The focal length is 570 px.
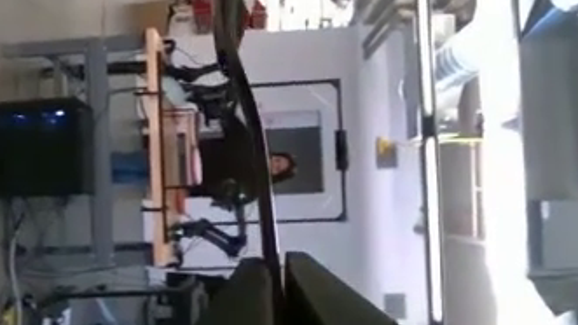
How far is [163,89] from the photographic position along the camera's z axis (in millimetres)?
2870

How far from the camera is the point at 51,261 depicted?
117.02 inches

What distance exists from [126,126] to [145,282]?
3.259ft

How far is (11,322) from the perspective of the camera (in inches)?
107.94

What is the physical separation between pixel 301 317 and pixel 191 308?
3.162 m

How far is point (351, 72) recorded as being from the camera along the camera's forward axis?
479.4 centimetres

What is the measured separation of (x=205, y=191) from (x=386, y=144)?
1.915m

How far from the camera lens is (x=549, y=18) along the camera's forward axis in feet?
10.910

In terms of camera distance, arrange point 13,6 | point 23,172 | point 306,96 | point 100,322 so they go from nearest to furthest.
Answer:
point 23,172 → point 13,6 → point 100,322 → point 306,96

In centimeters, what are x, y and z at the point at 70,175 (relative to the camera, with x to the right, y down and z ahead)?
(-106.1, 6.2, 263.8)

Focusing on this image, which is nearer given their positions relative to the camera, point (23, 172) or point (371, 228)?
point (23, 172)

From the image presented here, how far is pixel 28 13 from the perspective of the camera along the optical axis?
3.207 metres

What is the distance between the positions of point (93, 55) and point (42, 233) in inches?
41.35

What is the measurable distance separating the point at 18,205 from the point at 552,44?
3024mm

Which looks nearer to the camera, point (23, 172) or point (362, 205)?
point (23, 172)

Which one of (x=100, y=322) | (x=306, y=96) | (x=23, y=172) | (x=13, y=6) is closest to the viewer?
(x=23, y=172)

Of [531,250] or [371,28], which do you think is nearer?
[531,250]

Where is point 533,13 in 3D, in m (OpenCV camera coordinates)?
(1.294, -0.799, 3.344)

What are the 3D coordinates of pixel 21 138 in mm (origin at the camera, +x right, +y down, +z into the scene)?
(-1304, -119, 2619)

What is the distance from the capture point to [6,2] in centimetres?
291.7

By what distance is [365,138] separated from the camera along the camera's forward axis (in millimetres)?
4767

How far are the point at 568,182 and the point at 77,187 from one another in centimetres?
263.3

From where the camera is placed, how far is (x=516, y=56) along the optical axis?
3387 mm
